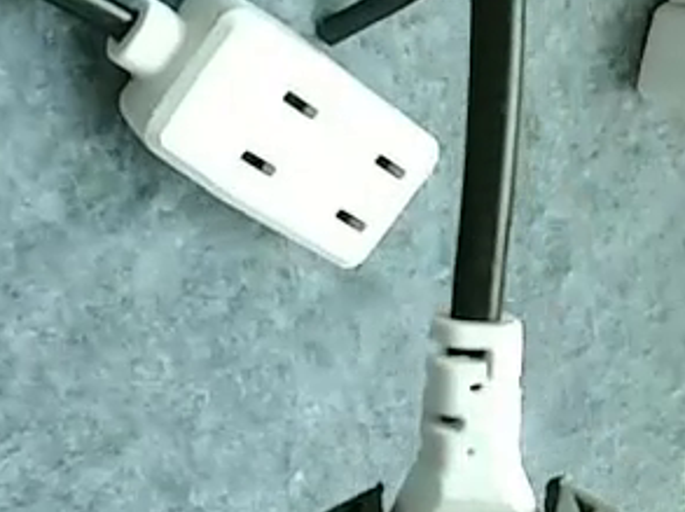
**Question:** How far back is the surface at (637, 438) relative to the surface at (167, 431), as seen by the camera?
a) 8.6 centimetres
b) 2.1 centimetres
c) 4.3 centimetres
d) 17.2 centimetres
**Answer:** a

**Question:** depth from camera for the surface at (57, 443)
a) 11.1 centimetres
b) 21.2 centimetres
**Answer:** b

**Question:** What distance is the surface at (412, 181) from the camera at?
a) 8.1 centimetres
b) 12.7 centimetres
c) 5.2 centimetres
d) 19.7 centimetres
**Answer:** d

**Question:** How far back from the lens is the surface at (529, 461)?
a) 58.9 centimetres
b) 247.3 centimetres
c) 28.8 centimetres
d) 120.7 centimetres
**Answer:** c

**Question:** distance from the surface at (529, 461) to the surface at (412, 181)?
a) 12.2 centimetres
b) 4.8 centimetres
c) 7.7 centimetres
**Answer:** a

